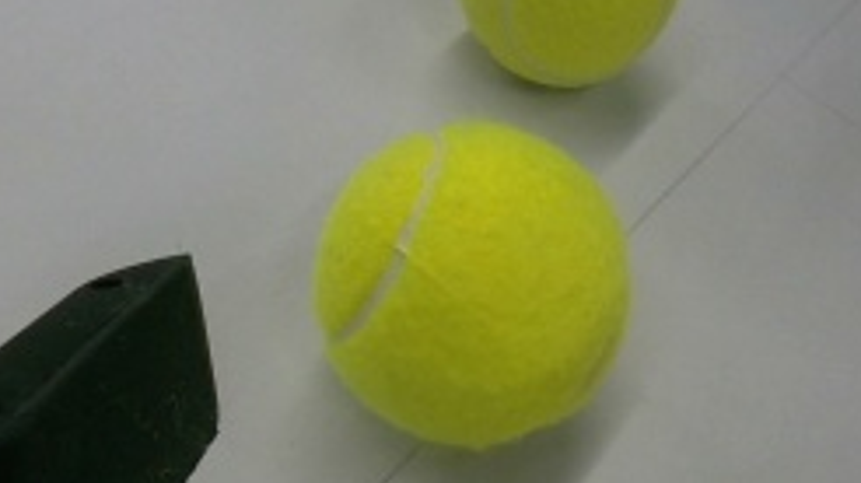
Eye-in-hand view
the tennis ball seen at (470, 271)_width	6.1 centimetres
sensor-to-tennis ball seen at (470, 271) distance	13.0 centimetres
